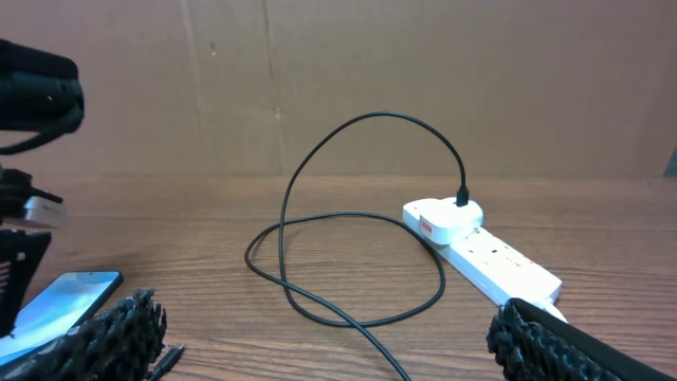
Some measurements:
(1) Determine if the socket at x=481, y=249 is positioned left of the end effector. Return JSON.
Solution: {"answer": false}
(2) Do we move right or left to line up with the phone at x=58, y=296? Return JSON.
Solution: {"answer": "left"}
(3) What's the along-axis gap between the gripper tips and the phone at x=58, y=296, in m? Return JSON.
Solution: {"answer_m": 0.209}
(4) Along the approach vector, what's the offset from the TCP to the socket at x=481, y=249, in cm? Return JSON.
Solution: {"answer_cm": 24.2}
